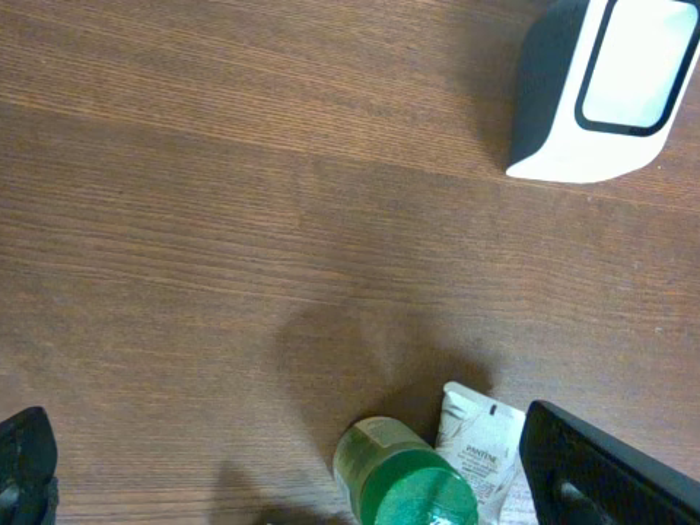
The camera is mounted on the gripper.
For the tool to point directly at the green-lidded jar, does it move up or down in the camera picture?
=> down
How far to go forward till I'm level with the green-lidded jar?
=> about 11.6 centimeters
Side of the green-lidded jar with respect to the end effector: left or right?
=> right
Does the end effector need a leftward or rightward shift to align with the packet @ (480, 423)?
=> right
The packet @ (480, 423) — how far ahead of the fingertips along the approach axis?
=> about 20.2 centimeters
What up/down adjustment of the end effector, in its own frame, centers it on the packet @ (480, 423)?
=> down 20.0 centimeters
